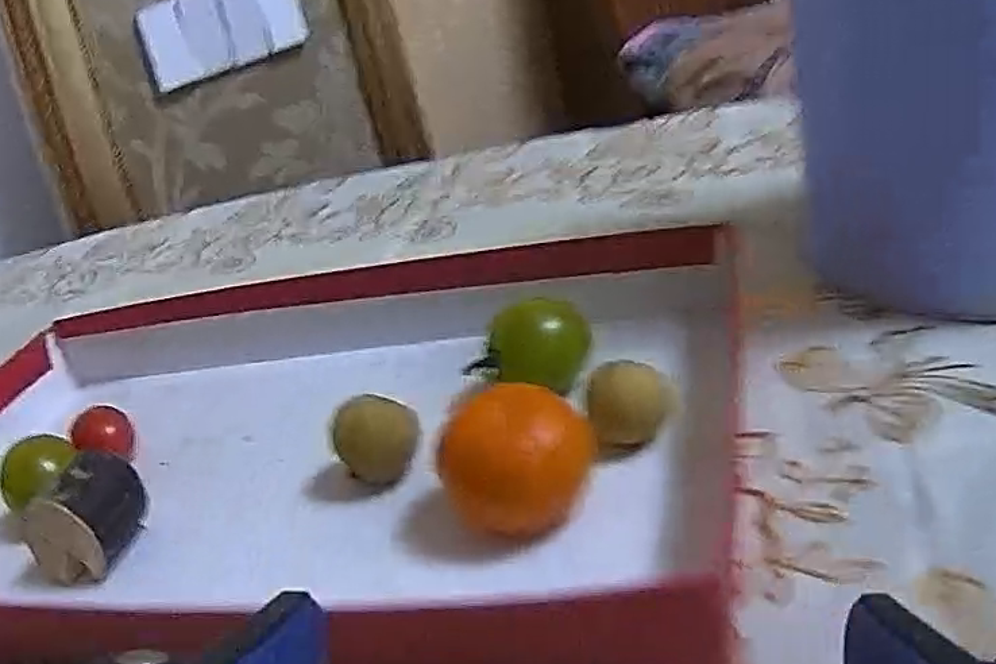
[request] After a quarter turn clockwise, is the round green tomato at (31, 460) below or above the tall blue kettle?
[reply] above
[request] From the camera's view, the space between the orange at (518, 448) and the tall blue kettle lies on which side of the tall blue kettle, left or right?
[reply] left
[request] In standard pixel coordinates, does the round green tomato at (31, 460) have a larger x-coordinate than the orange at (518, 448)?
[reply] no
[request] Would someone be mistaken to describe the tall blue kettle as smaller than the small green fruit at (377, 429)?
[reply] yes
[request] If this photo were rotated 180 degrees, which would then sit nearer the bottom edge, the round green tomato at (31, 460) or the tall blue kettle?
[reply] the tall blue kettle
